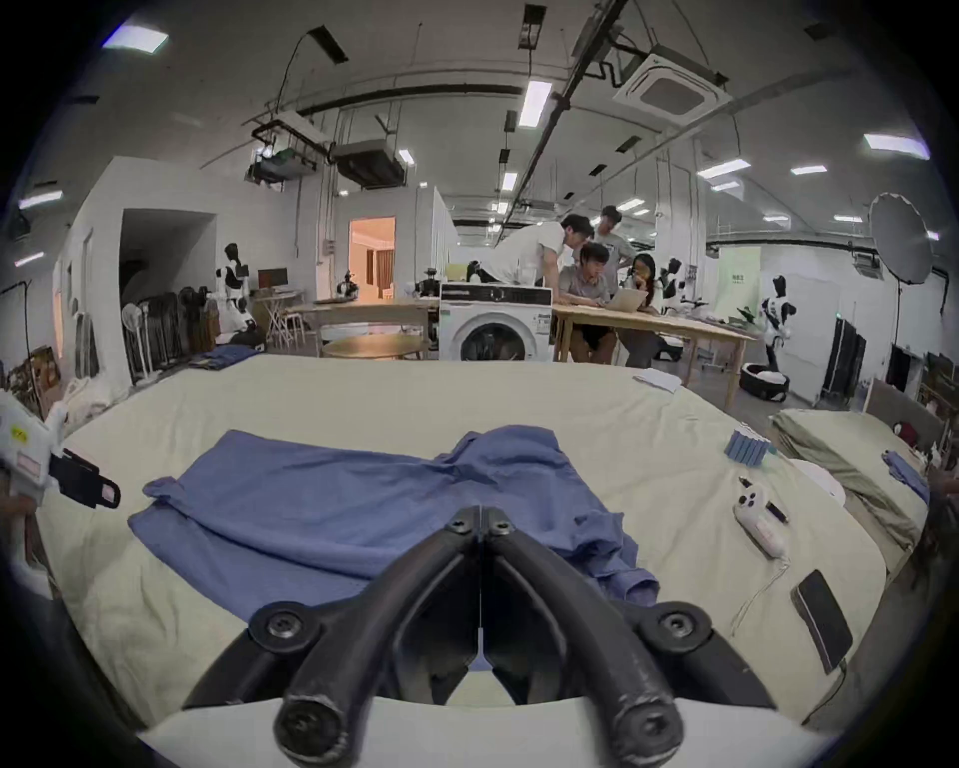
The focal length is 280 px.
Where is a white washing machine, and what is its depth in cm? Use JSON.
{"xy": [487, 321], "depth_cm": 143.2}
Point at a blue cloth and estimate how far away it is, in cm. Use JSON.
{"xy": [264, 521], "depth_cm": 25.9}
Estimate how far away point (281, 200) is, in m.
4.189
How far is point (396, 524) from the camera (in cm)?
29.4
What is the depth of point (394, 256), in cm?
574.2
